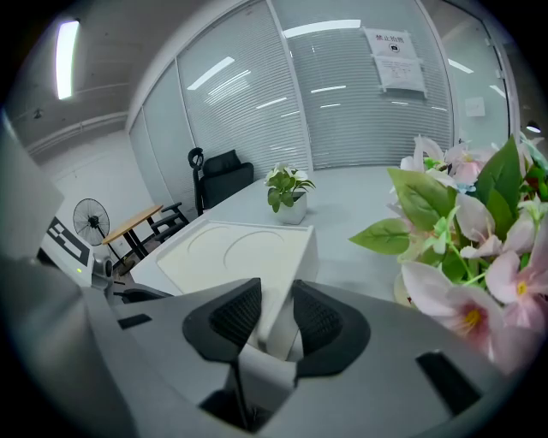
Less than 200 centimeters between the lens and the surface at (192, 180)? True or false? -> true
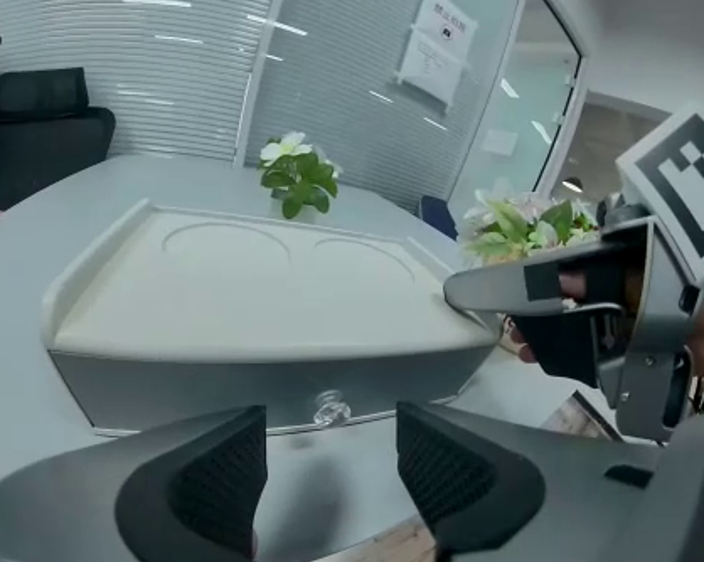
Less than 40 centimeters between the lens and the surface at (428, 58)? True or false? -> false
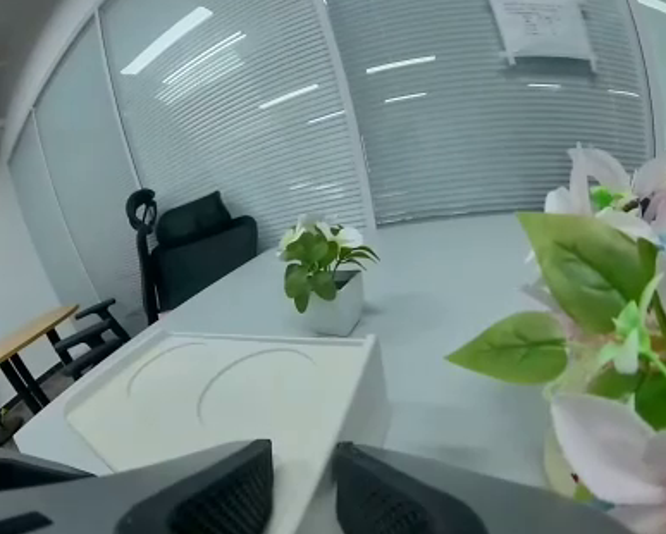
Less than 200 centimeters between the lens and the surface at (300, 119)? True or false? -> true
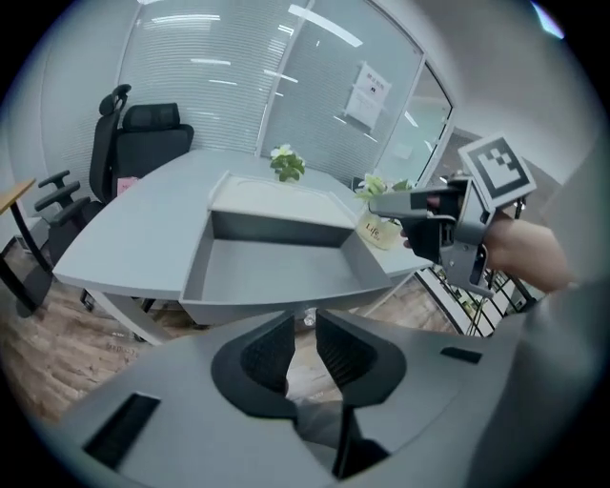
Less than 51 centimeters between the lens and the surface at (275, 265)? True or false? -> true
